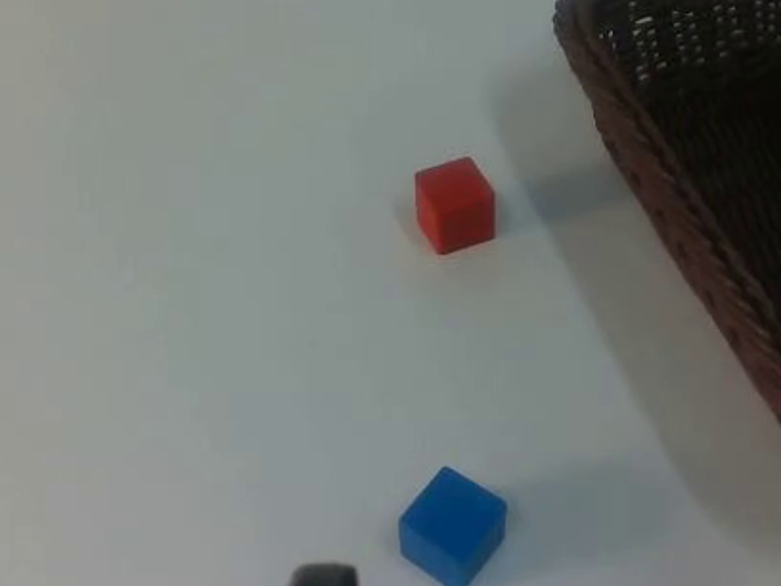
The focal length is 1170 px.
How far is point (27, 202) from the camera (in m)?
0.58
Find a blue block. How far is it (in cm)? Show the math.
Position in the image: (452, 527)
Edges: (423, 567), (481, 487)
Size in the image = √((481 − 423)² + (567 − 487)²) = 99 px
True size ≈ 3.6 cm
Depth = focal length × true size / size in the image = 1170 × 3.6 / 99 = 42.5 cm
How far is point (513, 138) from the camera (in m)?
0.59
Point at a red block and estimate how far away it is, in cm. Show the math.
Position in the image: (452, 192)
Edges: (442, 165), (468, 245)
Size in the image = √((468 − 442)² + (245 − 165)²) = 84 px
True size ≈ 3.8 cm
Depth = focal length × true size / size in the image = 1170 × 3.8 / 84 = 52.9 cm
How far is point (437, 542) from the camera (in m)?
0.41
